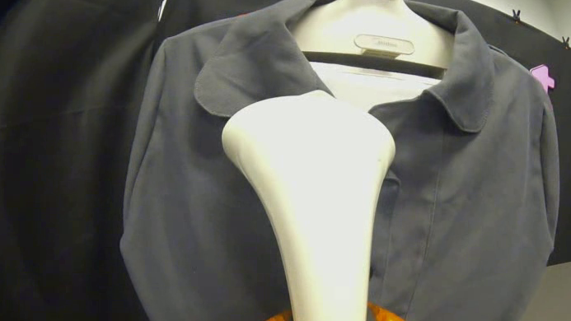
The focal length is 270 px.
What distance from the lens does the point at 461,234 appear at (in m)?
0.195

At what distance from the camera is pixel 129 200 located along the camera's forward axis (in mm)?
215

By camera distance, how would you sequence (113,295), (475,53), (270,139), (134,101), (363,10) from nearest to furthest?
(270,139), (475,53), (363,10), (113,295), (134,101)

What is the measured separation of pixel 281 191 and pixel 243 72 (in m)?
0.130

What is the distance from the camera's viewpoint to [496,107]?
194 mm

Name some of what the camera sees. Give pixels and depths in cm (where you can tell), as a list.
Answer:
- steamer (315,220): 11.3 cm
- grey shirt (191,220): 20.8 cm
- pale hanger (364,27)

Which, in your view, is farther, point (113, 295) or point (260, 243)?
point (113, 295)

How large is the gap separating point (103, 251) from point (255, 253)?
679 mm

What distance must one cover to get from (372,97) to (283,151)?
0.370 ft

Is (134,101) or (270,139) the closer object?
(270,139)

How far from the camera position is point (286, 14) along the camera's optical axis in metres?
0.193

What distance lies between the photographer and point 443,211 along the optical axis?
0.644 ft

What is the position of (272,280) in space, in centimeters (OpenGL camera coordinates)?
(-1.4, -11.1, -20.2)

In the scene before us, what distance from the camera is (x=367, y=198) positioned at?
120 mm

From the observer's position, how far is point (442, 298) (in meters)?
0.192

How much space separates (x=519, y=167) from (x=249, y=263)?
27.8 centimetres

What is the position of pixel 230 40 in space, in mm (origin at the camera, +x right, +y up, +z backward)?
(-50, 116, -204)

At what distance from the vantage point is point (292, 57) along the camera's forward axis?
186 millimetres
